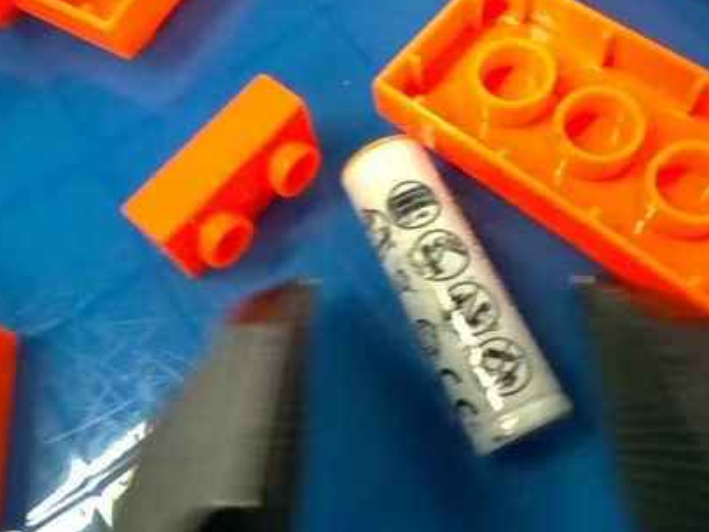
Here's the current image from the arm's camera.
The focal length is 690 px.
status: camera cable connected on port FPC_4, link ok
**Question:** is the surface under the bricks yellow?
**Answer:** no, it's blue

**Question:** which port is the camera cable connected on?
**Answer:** the camera cable is connected on port FPC_4.

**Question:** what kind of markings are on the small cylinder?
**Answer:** black symbols, mostly in circles

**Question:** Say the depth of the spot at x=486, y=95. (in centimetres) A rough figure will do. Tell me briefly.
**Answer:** Approximately 11 cm.

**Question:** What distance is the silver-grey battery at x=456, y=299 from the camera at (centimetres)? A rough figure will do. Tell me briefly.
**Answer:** Roughly 10 cm from the viewpoint.

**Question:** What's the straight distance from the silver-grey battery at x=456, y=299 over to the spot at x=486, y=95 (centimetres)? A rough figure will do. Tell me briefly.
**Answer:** My estimate is 4 cm.

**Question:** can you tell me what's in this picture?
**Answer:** a pale battery with printed symbols lies among orange toy bricks on a shiny blue surface, with blurry dark gripper fingers at the bottom.

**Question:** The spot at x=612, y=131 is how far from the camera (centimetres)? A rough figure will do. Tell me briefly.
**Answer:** Looks like 11 cm.

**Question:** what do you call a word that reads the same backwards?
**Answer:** a palindrome

